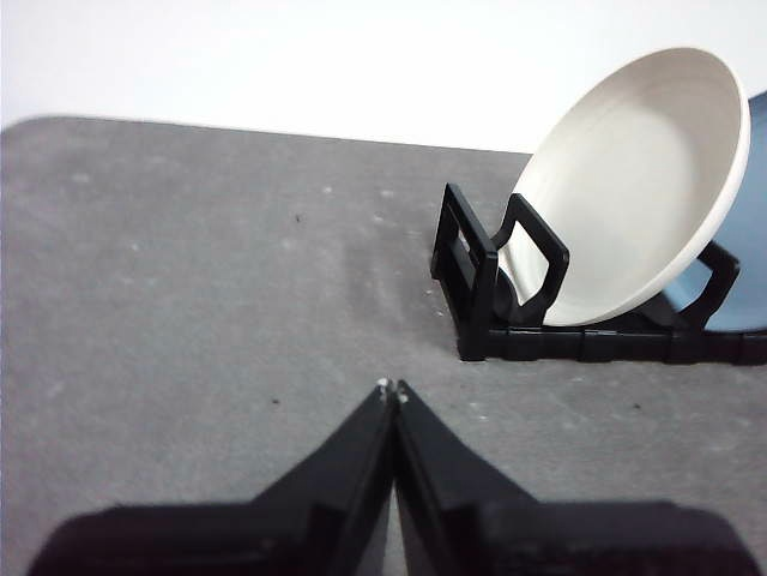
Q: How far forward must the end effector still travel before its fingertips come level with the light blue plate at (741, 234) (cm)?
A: 27.8 centimeters.
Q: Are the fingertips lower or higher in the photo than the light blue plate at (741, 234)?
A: Lower.
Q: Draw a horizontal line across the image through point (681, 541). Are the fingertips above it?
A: Yes.
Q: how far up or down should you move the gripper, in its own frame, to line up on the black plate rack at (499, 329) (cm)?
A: 7.8 centimeters down.
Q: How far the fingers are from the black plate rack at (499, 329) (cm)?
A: 23.3 centimeters.
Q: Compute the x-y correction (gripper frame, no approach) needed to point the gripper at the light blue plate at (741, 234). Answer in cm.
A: 25.7 centimeters to the right, 3.2 centimeters down.
